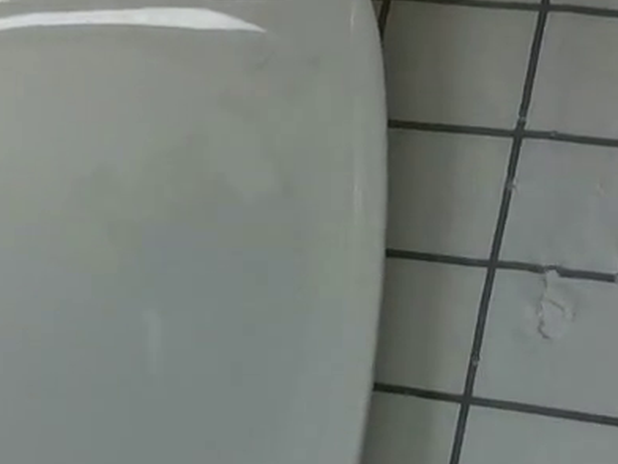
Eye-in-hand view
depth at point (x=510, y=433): 38 centimetres.
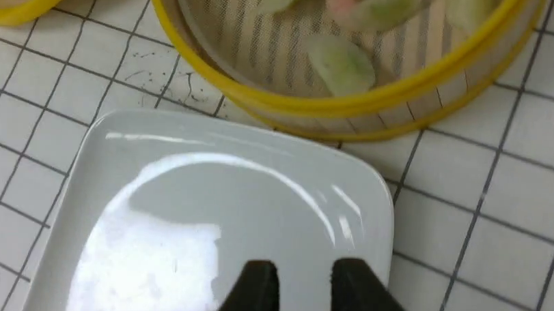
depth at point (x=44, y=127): 48 centimetres.
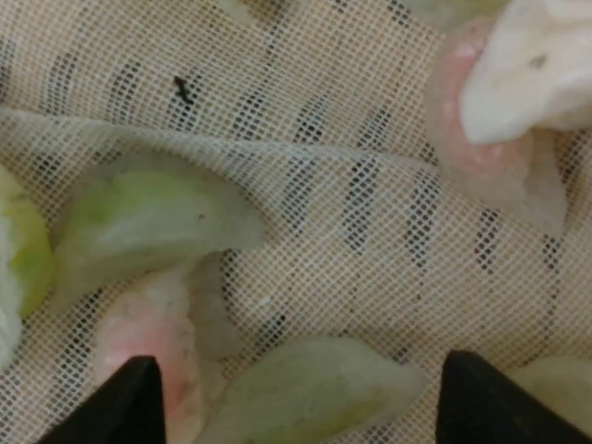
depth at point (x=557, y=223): 13 centimetres.
